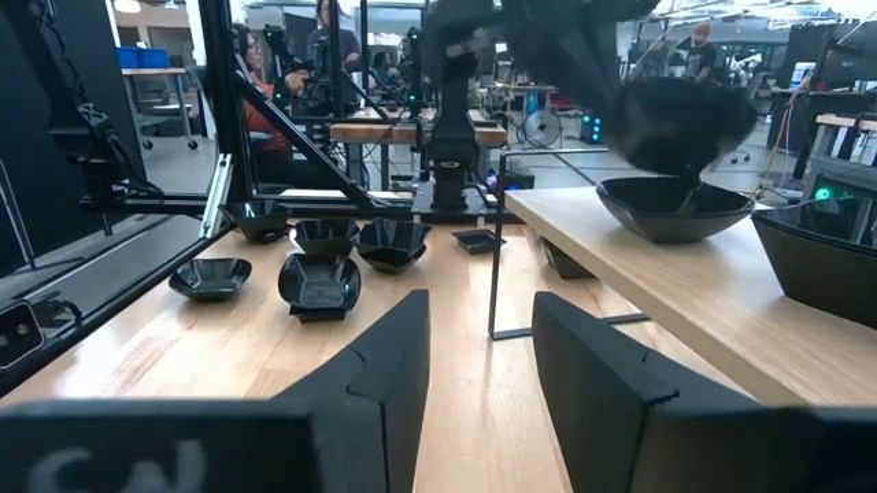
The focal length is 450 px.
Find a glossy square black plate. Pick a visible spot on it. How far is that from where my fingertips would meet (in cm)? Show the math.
Where the fingertips would meet: at (481, 321), depth ≈ 10.9 cm
Glossy square black plate: at (321, 280), depth ≈ 52.3 cm
Ahead = object depth − fingertip depth = 52.3 − 10.9 = 41.4 cm
Right of the fingertips ≈ -14.8 cm
Down from the fingertips ≈ 2.2 cm
Total distance = √(ahead² + right² + down²) = √(41.4² + (-14.8)² + 2.2²) = 44.0 cm
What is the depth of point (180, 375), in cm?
39.7
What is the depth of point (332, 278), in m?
0.53
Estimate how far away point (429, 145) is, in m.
0.74
